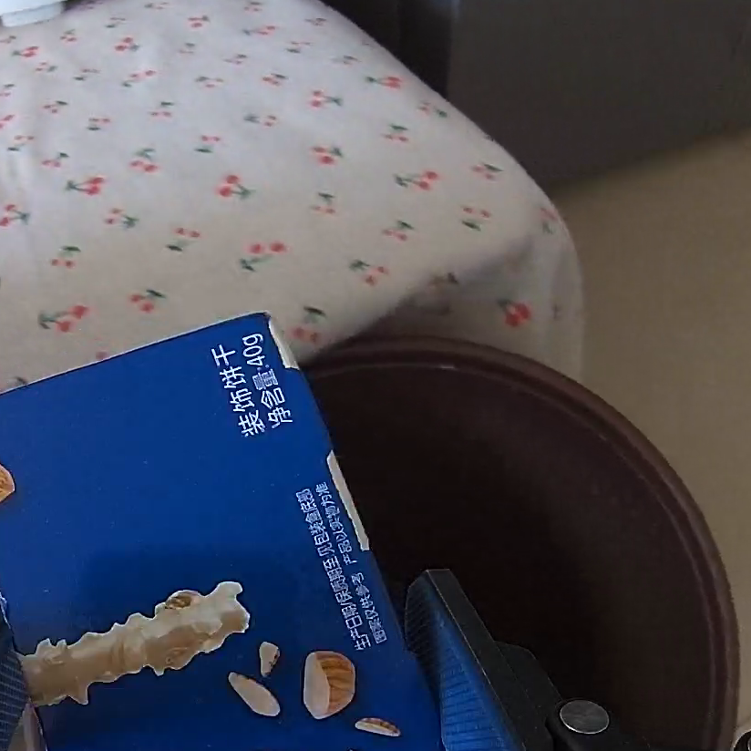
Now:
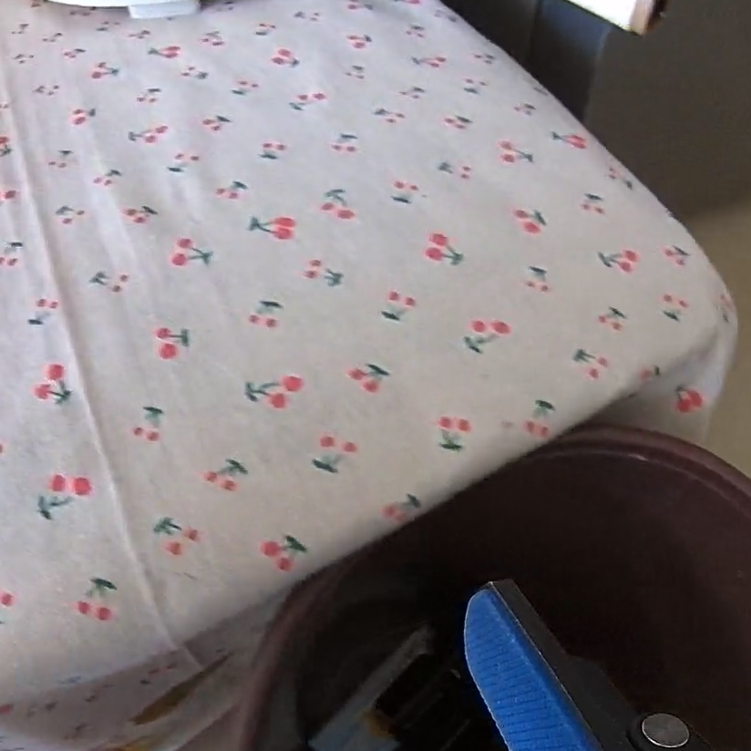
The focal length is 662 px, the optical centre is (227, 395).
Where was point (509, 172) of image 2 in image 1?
[314, 116]
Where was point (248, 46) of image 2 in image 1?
[97, 39]
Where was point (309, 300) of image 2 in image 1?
[105, 242]
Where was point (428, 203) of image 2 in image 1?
[228, 150]
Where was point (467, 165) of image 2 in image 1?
[273, 114]
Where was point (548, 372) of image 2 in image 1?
[322, 282]
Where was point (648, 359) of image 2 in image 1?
[438, 266]
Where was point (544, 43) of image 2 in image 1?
[410, 10]
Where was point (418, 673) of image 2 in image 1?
hidden
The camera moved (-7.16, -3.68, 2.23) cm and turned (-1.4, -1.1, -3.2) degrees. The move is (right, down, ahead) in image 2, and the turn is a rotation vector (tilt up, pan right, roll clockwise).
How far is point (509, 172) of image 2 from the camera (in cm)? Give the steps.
Same point in image 1: (314, 116)
Lens distortion: too large to triangulate
Depth ≈ 26.4 cm
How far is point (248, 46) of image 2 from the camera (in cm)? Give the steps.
Same point in image 1: (97, 39)
Lens distortion: too large to triangulate
Depth ≈ 32.6 cm
